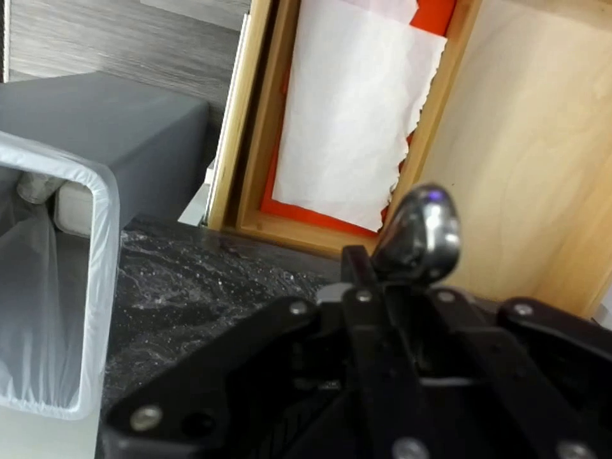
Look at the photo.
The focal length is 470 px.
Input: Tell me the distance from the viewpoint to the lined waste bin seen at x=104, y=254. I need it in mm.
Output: It's roughly 538 mm from the lens.
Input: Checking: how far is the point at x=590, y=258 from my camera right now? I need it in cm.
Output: I'd estimate 47.1 cm.
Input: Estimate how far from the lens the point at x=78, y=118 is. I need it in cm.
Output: It's about 69.8 cm away.
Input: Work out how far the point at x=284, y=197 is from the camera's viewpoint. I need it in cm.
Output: Roughly 48.6 cm from the viewpoint.
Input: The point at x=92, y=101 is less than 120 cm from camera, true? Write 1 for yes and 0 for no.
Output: 1
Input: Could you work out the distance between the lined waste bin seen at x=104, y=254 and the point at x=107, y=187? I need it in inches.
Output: I get 3.4 in.
